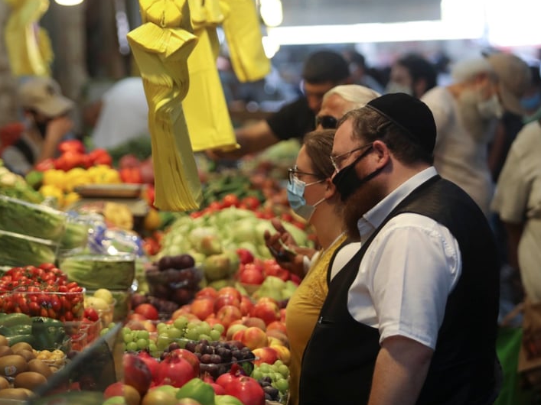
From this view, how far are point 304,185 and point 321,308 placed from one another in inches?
26.9

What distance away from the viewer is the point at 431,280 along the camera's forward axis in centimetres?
314

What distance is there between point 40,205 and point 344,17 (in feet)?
71.8

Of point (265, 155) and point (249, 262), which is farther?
point (265, 155)

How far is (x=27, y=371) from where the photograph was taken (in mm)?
3018

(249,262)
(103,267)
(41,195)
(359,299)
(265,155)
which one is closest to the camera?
(359,299)

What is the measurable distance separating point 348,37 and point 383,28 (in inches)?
127

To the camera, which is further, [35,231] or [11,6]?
[11,6]

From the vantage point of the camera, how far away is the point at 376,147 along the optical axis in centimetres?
340

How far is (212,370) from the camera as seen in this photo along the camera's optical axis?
3632 millimetres

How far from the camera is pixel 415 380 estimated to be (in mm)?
3149

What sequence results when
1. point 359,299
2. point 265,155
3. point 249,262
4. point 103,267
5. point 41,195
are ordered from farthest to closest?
point 265,155
point 41,195
point 249,262
point 103,267
point 359,299

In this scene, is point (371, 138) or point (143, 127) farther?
point (143, 127)

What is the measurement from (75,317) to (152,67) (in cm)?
101

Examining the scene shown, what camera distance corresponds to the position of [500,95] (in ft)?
29.0

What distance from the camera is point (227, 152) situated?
5.41 m

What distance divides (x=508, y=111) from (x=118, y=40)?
29.5ft

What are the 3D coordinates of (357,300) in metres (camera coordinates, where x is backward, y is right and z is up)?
(-3.34, 0.27, -0.31)

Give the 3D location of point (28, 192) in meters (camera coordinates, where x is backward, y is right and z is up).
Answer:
(-6.42, -1.50, 0.06)

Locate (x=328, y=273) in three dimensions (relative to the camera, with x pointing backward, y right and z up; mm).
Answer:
(-3797, 208, -255)

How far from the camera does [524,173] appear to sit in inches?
247

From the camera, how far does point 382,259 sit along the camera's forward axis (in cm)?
320

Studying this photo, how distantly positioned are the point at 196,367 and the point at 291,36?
28.0 m
